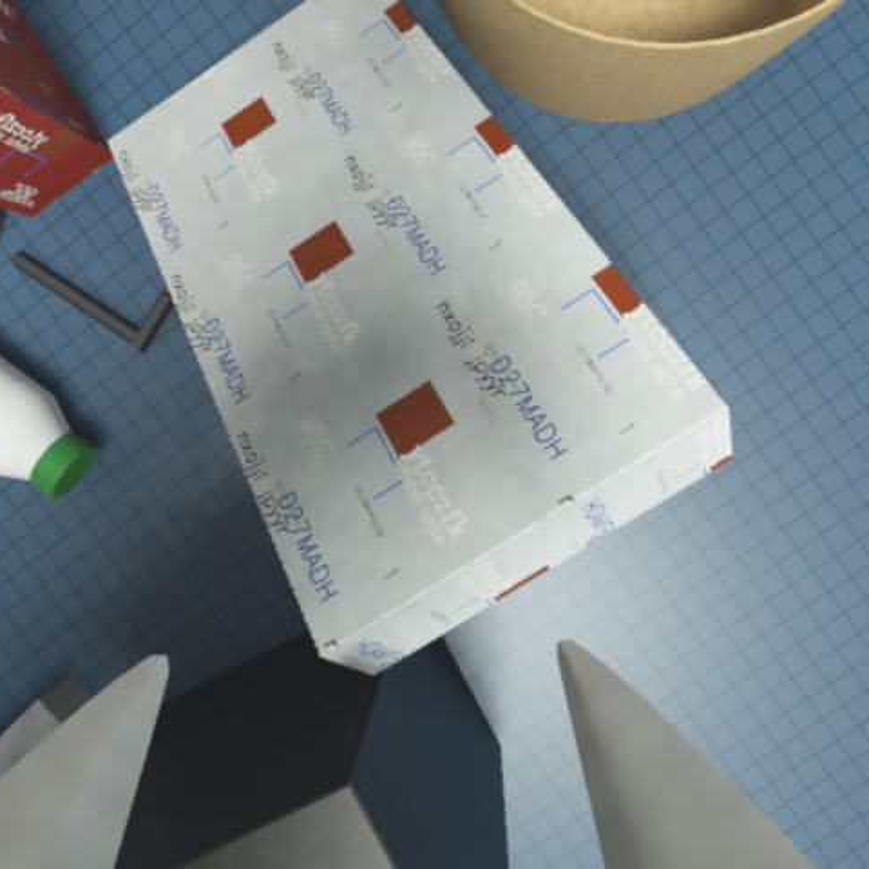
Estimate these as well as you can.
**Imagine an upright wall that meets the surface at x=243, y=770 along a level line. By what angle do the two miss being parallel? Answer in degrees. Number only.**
0

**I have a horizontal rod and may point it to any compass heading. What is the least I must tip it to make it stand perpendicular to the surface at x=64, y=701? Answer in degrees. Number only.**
0

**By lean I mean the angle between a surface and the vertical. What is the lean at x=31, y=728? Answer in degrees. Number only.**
90

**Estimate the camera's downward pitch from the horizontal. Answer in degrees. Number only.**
85

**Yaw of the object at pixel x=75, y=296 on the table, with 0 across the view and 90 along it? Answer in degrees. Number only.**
33

